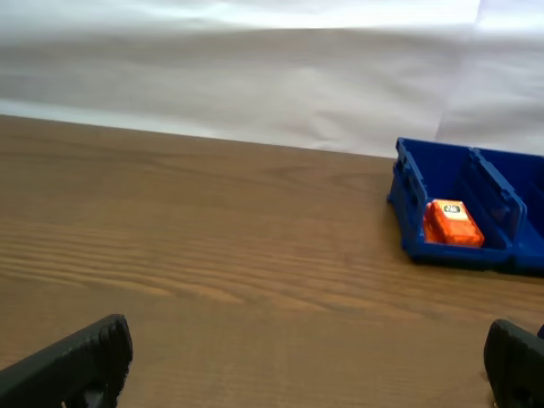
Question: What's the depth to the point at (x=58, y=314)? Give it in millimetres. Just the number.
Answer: 301

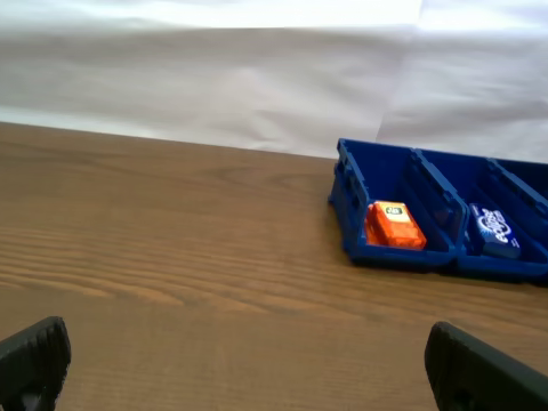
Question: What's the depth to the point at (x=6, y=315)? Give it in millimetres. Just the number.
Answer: 269

